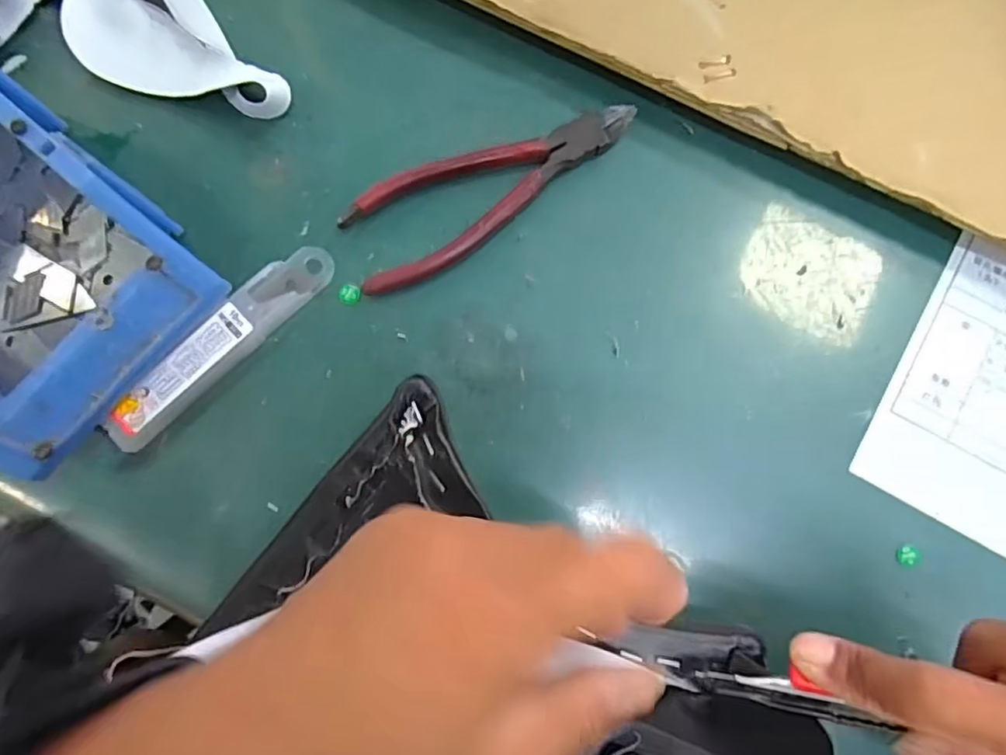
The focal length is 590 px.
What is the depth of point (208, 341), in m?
0.275
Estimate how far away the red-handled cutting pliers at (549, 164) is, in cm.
29.4
